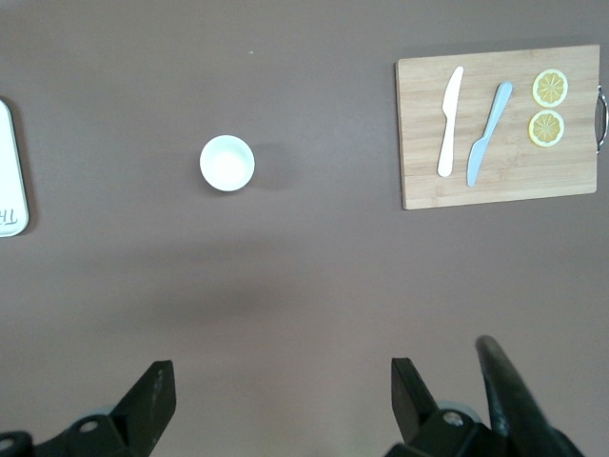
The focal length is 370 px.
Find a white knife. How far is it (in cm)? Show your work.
Location: (451, 95)
Edge pixels: (442, 176), (455, 69)
Size in pixels = sqrt((455 - 442)^2 + (176 - 69)^2) = 108 px
Physical size: about 16.8 cm
Depth = focal length * physical size / size in pixels = 370 * 16.8 / 108 = 57.6 cm
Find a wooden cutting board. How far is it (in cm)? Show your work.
Location: (519, 170)
Edge pixels: (496, 53), (506, 200)
Size in pixels = sqrt((506 - 496)^2 + (200 - 53)^2) = 147 px
Physical size: about 23.4 cm
Depth = focal length * physical size / size in pixels = 370 * 23.4 / 147 = 58.9 cm
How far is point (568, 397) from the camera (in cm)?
67.0
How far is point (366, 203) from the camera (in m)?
0.609
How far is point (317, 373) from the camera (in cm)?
64.4
